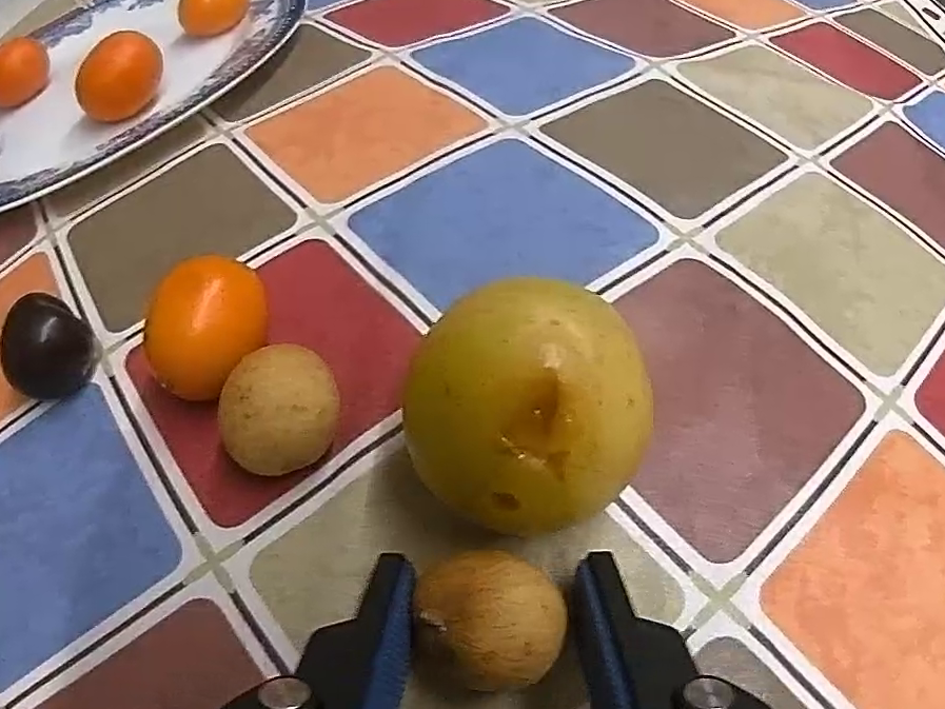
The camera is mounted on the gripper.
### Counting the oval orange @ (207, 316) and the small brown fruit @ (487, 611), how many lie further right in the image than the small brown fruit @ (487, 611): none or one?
none

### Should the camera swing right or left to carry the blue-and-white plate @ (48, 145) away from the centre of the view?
right

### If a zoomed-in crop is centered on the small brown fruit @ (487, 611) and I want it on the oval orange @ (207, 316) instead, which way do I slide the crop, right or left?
left

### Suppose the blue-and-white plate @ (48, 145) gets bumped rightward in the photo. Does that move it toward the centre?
yes

